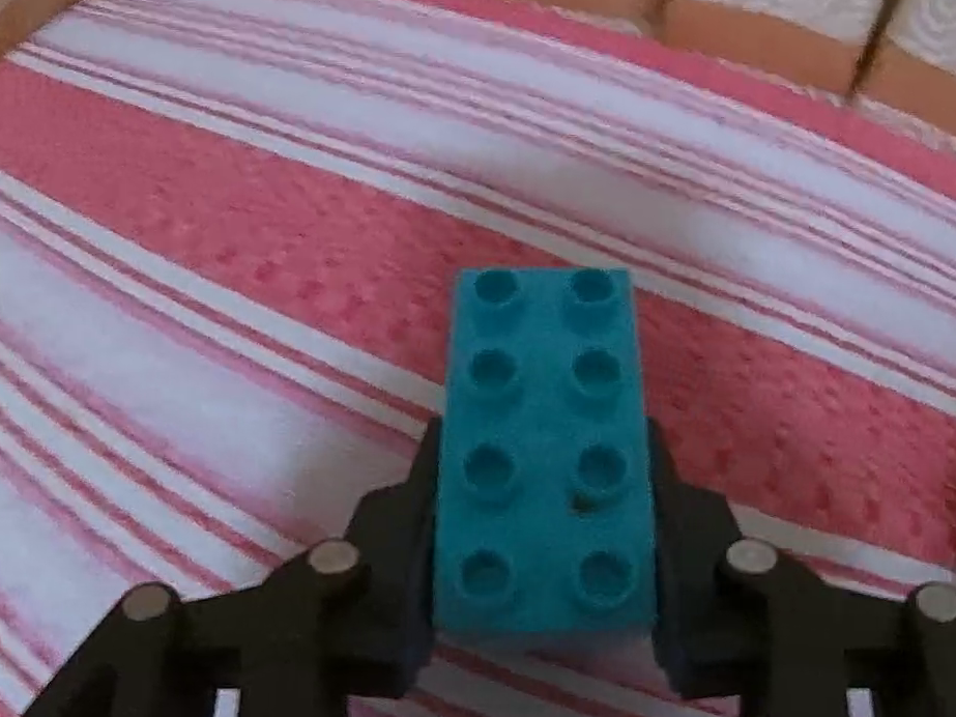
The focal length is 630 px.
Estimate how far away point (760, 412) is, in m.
0.15
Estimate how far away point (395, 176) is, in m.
0.19
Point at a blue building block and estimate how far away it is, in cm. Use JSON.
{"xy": [546, 484], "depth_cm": 9.0}
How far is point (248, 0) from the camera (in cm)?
25.9
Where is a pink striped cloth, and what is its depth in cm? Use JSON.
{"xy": [125, 324], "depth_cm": 14.0}
